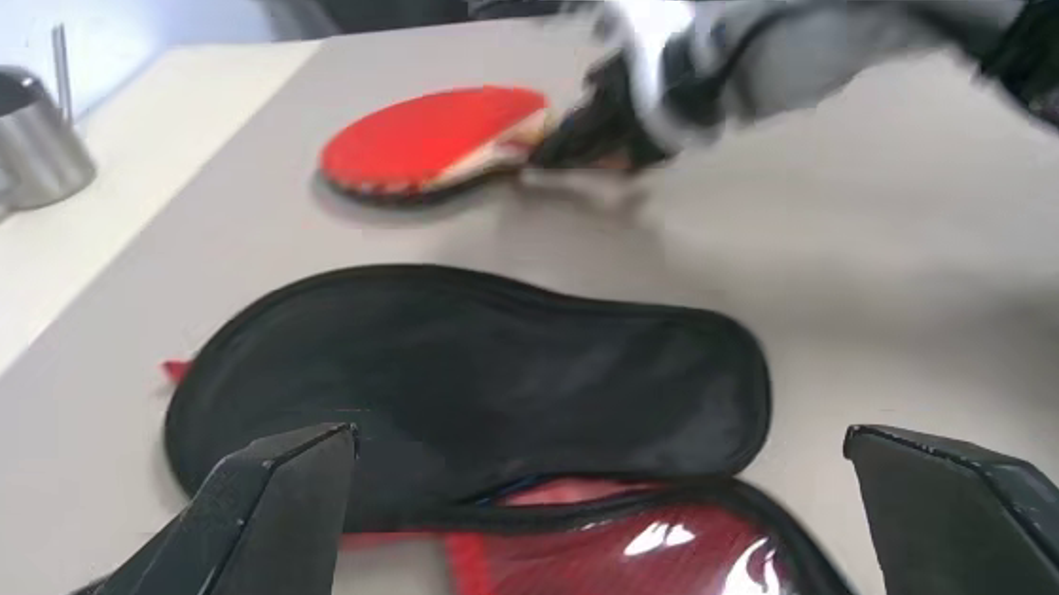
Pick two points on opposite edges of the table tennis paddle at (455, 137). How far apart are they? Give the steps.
Real size ≈ 17.5 cm
Endpoints: (328, 180), (547, 107)
Size in pixels = √((547 − 328)² + (180 − 107)²) = 231 px
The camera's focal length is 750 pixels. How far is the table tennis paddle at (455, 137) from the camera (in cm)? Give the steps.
Depth = focal length × real size / size in pixels = 750 × 17.5 / 231 = 56.8 cm
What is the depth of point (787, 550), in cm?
27.2
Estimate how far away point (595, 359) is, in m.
0.36
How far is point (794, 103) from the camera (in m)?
0.34
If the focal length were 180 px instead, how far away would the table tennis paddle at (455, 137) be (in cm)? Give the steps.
Depth = focal length × real size / size in pixels = 180 × 17.5 / 231 = 13.6 cm
